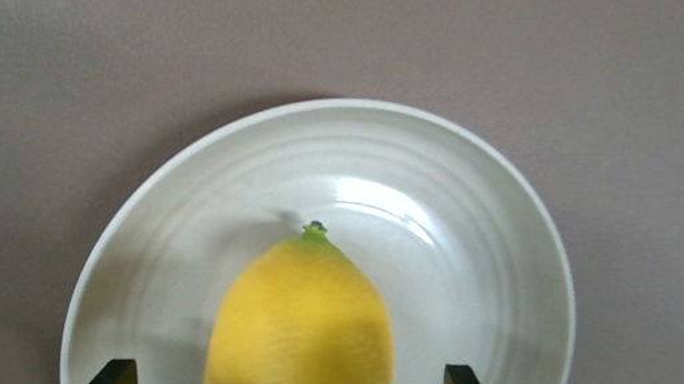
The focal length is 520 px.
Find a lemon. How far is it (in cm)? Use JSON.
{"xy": [300, 357], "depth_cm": 14.9}
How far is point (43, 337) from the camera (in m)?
0.191
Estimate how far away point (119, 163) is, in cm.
18.7
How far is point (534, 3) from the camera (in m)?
0.210
